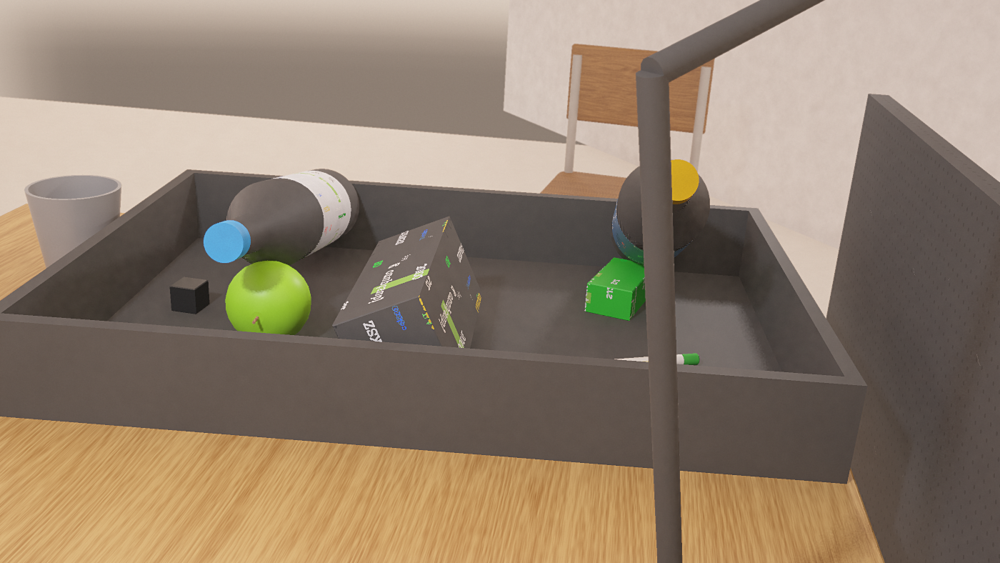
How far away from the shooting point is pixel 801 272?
3.672 metres

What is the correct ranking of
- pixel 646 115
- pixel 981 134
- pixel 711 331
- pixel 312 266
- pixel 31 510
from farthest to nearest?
pixel 981 134 → pixel 312 266 → pixel 711 331 → pixel 31 510 → pixel 646 115

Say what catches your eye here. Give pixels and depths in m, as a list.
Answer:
- bottle [285, 218]: 0.807 m
- cube [189, 295]: 0.864 m

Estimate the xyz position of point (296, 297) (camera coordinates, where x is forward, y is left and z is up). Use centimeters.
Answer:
(79.5, 16.5, -1.3)

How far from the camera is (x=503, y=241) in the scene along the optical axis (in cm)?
103.4

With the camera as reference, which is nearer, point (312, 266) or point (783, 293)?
point (783, 293)

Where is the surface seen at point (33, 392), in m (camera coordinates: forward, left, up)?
(0.687, 0.326, -0.078)

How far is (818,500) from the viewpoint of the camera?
0.650 metres

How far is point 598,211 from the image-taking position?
1016 millimetres

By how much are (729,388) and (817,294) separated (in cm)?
298.4

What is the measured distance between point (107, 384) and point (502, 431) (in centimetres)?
27.5

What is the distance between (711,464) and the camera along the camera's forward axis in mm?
672

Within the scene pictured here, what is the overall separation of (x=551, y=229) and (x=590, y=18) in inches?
174.42

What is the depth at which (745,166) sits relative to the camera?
171.35 inches

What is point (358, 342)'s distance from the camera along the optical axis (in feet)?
2.182

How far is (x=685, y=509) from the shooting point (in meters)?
0.633

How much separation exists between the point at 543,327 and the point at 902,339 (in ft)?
0.979
